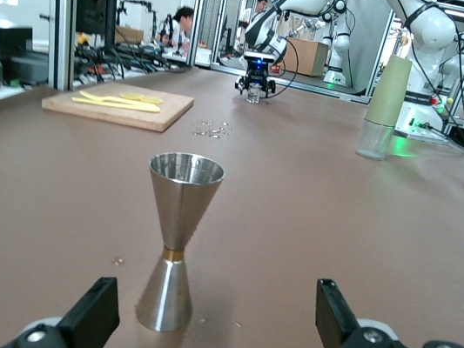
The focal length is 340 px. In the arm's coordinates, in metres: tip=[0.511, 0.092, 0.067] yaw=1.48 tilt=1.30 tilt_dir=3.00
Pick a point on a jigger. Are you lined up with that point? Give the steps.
Jigger: at (162, 299)
Where the gripper would land if lowered straight down: below the picture
Offset right in the picture ~ -0.033 m
Offset up in the picture ~ 0.052 m
Picture right, in the arm's axes = (cos(yaw), sin(yaw)) = (cos(1.48), sin(1.48)) = (0.091, 0.996)
Picture up, in the arm's axes = (-sin(yaw), cos(yaw)) = (-0.996, 0.091)
Move = offset right * picture right + offset up * picture up = -0.033 * (0.091, 0.996) + 0.052 * (-0.996, 0.091) = (-0.055, -0.028) m
New position = tip + move = (0.511, 0.092) + (-0.055, -0.028) = (0.456, 0.064) m
Length of the move = sqrt((-0.055)**2 + (-0.028)**2) = 0.062 m
Lined up (within 0.02 m)? 0.062 >= 0.02, so no
